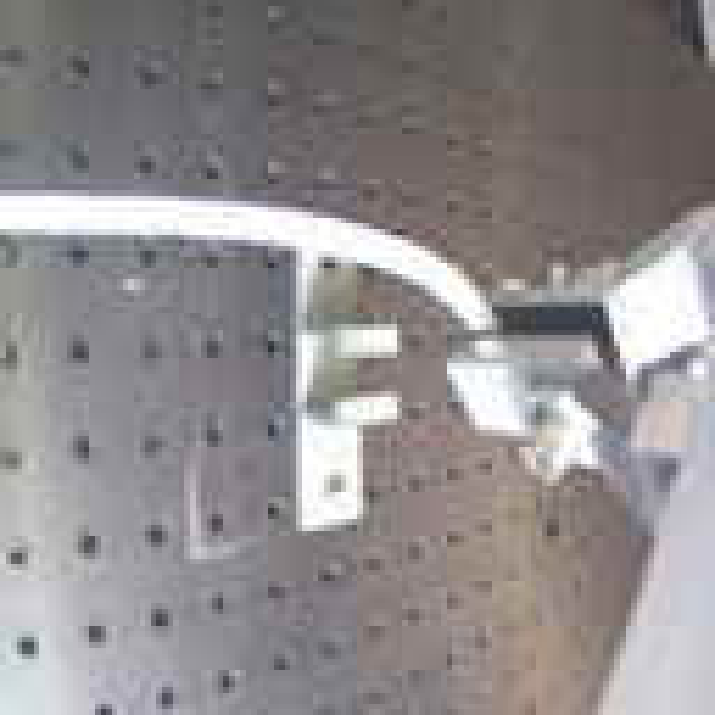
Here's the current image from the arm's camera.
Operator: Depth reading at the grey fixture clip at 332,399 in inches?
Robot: 8.4
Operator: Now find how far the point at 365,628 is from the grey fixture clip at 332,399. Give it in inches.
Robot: 3.5
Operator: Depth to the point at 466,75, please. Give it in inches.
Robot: 11.3
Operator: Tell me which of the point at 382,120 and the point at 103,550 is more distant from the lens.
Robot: point at 382,120
